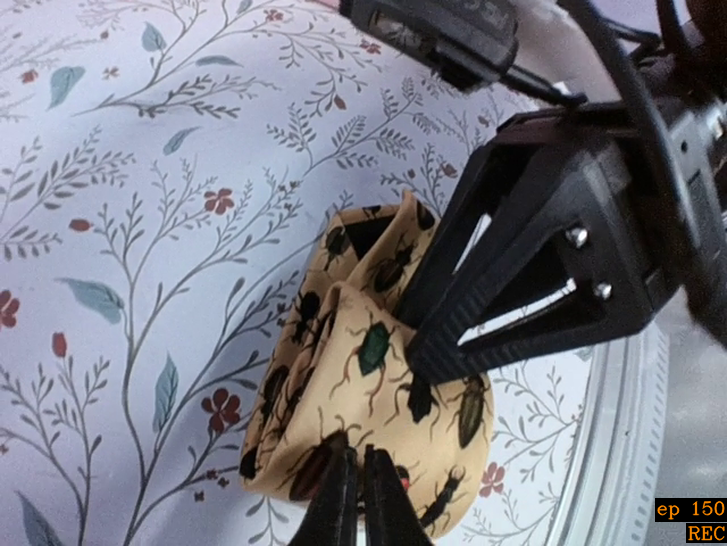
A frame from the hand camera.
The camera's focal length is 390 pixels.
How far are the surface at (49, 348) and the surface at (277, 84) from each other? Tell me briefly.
~17.8 cm
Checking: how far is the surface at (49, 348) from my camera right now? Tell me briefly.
I'd say 10.8 cm.
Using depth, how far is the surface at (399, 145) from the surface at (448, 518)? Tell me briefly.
Around 19.5 cm, point to point.
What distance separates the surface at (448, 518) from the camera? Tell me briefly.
Roughly 10.1 cm.
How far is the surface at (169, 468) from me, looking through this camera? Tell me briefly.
Around 11.3 cm.
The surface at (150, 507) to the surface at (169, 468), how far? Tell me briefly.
I get 1.7 cm.
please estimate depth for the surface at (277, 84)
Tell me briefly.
Looks like 20.3 cm.
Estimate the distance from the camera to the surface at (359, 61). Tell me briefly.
24.4 cm.
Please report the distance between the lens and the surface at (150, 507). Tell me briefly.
Estimated at 10.4 cm.
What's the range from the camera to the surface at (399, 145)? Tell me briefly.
22.5 cm, roughly.
